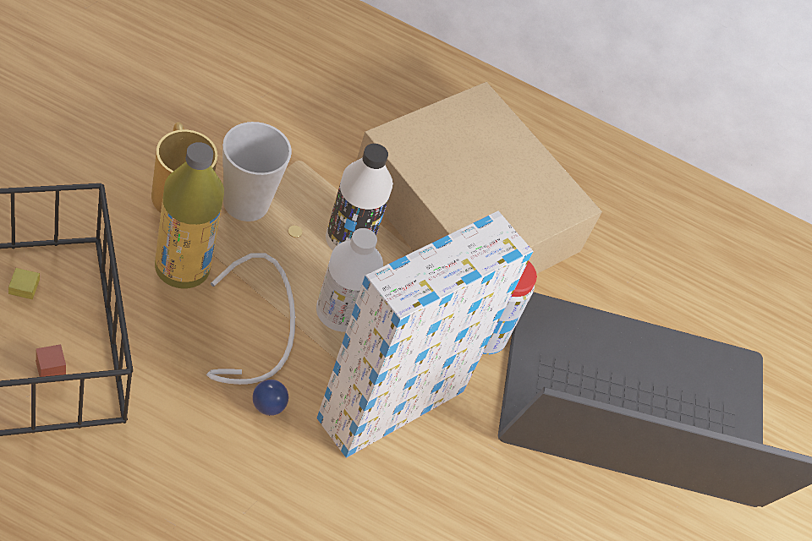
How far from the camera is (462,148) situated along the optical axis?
1826 mm

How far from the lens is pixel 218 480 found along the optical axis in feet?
5.157

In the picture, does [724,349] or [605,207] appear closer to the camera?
[724,349]

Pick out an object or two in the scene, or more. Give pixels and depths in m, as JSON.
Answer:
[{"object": "box", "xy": [480, 177], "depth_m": 1.804}]

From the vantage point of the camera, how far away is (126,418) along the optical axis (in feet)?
5.180

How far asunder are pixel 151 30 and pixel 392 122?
39.3 centimetres

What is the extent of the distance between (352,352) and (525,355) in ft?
1.080

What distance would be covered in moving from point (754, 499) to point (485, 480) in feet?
1.092

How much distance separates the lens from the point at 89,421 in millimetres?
1571

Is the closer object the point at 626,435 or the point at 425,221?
the point at 626,435

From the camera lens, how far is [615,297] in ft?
6.090

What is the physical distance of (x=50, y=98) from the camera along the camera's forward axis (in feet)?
6.041

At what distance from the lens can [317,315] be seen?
1.732 m

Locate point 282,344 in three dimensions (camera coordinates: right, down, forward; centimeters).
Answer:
(-15.2, 9.1, 169.7)

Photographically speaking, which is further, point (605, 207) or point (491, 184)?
point (605, 207)

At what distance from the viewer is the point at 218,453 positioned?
1592 mm

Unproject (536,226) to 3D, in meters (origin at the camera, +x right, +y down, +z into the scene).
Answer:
(0.169, -0.056, 1.775)

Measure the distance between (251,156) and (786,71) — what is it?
0.725 meters
